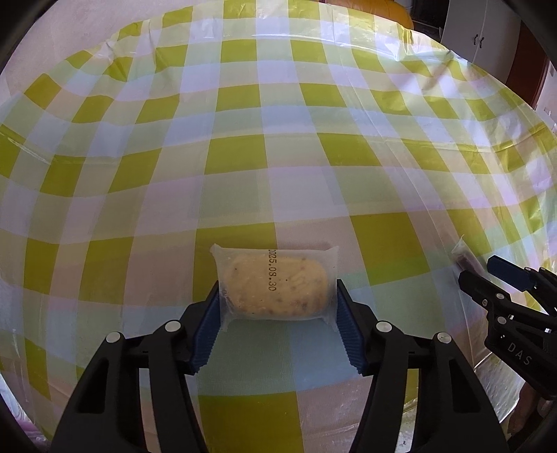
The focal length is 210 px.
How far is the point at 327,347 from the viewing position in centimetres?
10.9

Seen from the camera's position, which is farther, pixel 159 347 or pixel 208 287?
pixel 208 287

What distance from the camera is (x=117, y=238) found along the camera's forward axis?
0.142 m

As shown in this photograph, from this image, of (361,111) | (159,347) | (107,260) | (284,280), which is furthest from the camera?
(361,111)

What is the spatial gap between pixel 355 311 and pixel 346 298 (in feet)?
0.035

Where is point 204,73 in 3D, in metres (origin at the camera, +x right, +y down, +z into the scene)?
(-0.110, -0.232, 0.238)

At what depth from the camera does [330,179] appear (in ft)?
0.576

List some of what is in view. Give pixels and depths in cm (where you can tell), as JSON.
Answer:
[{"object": "plastic tablecloth", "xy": [278, 167], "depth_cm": 18.2}, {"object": "wrapped cookie", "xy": [274, 284], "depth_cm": 10.6}, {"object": "orange-yellow armchair", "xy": [383, 8]}, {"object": "white cabinet", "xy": [480, 31]}]

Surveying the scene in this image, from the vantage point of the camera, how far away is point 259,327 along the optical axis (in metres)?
0.115

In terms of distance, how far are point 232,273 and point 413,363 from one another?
9.5 centimetres

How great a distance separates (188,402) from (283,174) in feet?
0.555

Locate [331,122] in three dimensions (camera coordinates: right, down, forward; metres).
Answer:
(0.061, -0.127, 0.222)

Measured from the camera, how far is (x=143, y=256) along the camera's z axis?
0.443 feet

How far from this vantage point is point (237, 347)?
0.355 feet

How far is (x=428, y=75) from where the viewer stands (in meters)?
0.253

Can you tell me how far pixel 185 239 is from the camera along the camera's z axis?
0.143 meters

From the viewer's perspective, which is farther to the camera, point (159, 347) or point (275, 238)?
point (275, 238)
